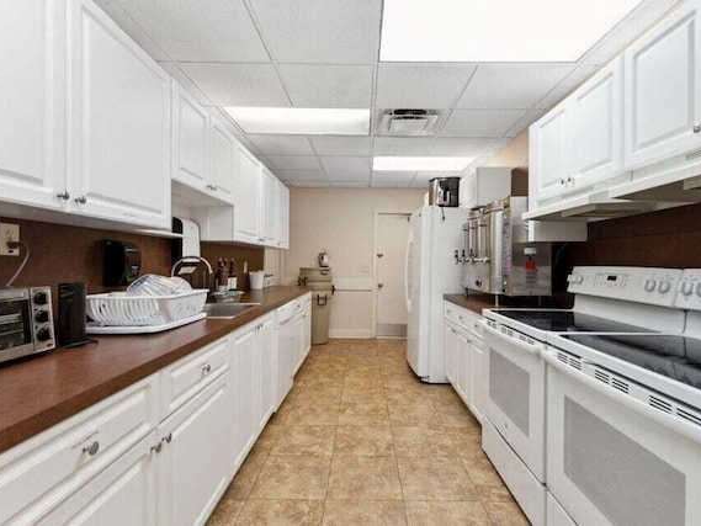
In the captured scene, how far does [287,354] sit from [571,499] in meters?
2.31

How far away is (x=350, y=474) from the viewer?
2.06m

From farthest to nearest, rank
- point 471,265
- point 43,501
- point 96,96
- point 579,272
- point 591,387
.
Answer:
point 471,265
point 579,272
point 96,96
point 591,387
point 43,501

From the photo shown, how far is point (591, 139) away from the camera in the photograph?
67.7 inches

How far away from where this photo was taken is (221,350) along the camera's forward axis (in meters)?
1.73

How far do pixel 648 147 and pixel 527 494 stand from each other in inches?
61.4

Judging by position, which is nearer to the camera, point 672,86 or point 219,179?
point 672,86

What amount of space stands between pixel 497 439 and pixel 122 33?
103 inches

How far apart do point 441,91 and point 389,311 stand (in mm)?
3750

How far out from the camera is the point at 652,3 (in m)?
1.69

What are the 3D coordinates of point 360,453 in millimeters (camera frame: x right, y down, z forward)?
(66, 1181, 2275)

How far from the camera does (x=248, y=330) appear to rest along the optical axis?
7.02 ft

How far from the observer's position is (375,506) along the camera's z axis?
1.79 m

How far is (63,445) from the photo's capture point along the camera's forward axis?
825mm

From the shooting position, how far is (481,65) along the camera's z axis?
2212mm

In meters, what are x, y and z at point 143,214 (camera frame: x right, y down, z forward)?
(-0.90, -0.21, 1.66)

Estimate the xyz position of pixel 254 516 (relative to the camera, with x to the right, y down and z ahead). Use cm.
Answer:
(-44, 118, 174)

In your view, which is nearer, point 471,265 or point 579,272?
point 579,272

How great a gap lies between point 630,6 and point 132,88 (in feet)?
7.68

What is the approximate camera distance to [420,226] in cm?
357

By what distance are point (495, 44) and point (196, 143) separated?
1.82 m

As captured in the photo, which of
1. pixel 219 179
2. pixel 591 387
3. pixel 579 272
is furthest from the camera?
pixel 219 179

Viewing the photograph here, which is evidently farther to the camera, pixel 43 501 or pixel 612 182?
pixel 612 182
